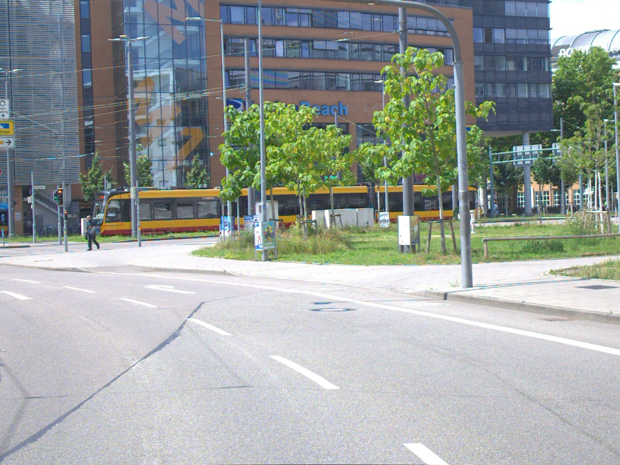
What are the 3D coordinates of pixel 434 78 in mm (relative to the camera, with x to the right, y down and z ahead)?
(3442, -4208, 36580)

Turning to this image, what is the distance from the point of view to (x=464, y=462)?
27.4 ft

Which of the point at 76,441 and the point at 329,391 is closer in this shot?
the point at 76,441

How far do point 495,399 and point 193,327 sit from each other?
868 centimetres

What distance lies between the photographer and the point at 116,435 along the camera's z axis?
9611mm

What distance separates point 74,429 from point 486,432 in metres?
3.05

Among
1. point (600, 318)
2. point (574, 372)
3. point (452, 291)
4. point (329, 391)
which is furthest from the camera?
point (452, 291)

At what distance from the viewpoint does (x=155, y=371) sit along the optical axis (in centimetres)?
1365

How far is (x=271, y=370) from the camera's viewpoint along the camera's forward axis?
44.5ft

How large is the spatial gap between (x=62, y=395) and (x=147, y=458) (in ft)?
11.4

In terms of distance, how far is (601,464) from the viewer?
818 centimetres

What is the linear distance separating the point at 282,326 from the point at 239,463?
1102 centimetres

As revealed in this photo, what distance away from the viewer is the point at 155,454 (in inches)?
347

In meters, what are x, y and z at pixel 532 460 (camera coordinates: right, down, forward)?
(1.39, 1.42, 8.33)

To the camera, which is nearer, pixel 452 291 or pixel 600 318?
pixel 600 318

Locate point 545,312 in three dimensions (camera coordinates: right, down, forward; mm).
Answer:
(3704, 1261, 20923)

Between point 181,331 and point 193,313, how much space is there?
3346 millimetres

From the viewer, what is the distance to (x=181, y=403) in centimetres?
1121

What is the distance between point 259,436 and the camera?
372 inches

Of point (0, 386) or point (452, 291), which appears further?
point (452, 291)

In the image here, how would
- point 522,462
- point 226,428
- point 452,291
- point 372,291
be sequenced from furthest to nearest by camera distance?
1. point 372,291
2. point 452,291
3. point 226,428
4. point 522,462

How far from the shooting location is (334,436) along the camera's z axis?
9360 mm

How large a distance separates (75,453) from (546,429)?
3380 mm
